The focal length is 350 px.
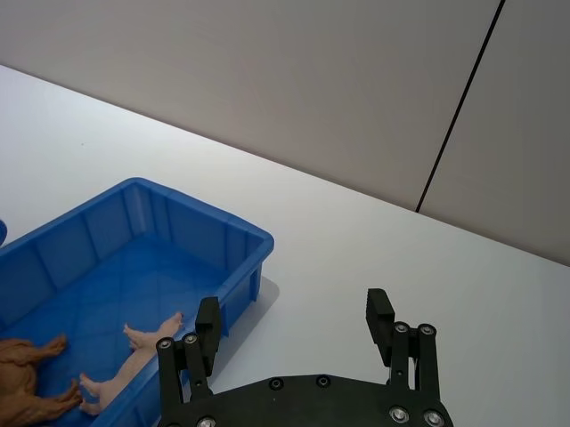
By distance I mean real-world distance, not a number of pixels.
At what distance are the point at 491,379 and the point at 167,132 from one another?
0.549m

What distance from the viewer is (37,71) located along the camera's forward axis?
731 millimetres

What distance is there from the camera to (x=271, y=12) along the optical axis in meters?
0.461

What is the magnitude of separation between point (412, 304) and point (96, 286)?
12.44 inches

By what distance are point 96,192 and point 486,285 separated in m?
0.495

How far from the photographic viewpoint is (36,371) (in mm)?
268

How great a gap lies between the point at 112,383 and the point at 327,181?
37.4 cm

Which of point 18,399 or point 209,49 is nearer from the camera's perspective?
point 18,399

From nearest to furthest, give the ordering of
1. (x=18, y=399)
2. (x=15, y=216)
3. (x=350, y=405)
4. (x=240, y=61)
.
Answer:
(x=350, y=405) → (x=18, y=399) → (x=15, y=216) → (x=240, y=61)

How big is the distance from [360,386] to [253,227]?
0.222 m

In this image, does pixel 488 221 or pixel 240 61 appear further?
pixel 240 61

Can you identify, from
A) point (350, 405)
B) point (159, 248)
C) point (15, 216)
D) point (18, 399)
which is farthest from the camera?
point (15, 216)

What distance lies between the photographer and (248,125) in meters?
0.564

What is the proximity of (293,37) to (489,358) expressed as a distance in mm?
434

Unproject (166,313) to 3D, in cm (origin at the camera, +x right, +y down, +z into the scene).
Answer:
(-10.7, 9.2, 32.1)

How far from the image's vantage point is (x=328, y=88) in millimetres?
475

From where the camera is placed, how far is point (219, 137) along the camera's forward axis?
604 millimetres

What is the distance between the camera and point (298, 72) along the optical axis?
1.587 feet

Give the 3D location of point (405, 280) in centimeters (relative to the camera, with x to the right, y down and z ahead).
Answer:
(13.7, 7.4, 38.9)

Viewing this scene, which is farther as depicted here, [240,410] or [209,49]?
[209,49]

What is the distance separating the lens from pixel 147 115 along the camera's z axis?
25.17 inches

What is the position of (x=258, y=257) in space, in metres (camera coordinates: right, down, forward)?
(-0.020, 0.037, 0.294)

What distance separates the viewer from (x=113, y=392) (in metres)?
0.238
